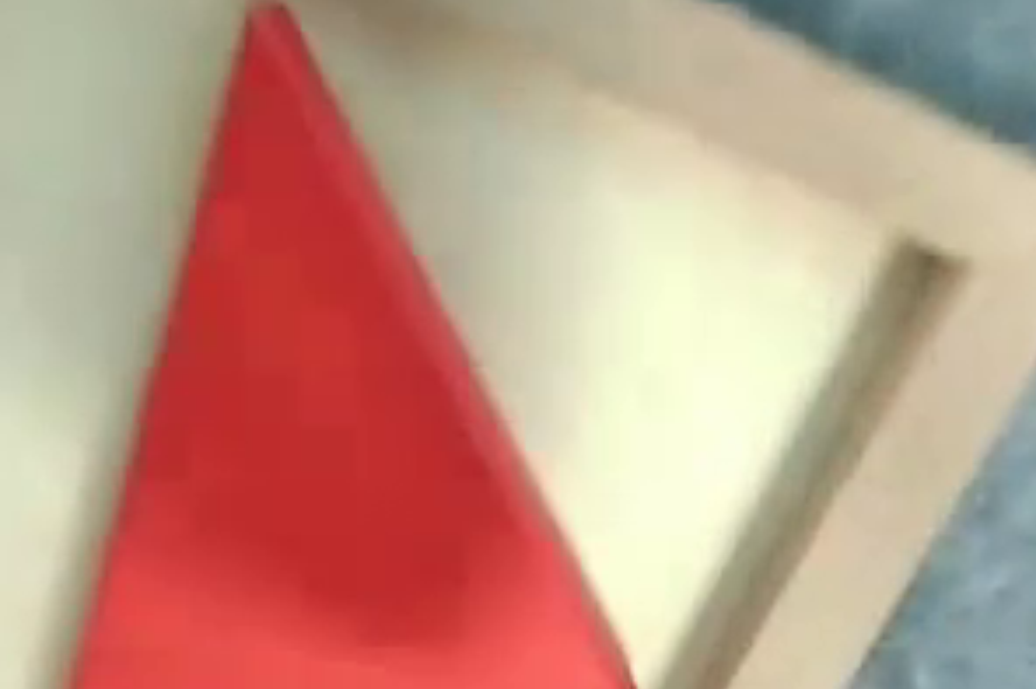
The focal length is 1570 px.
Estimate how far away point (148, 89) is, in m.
0.129
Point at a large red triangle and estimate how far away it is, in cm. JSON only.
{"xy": [313, 498], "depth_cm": 13.8}
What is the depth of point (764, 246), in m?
0.132
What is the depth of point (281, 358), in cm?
13.3
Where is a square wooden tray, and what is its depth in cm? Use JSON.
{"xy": [736, 113], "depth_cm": 12.2}
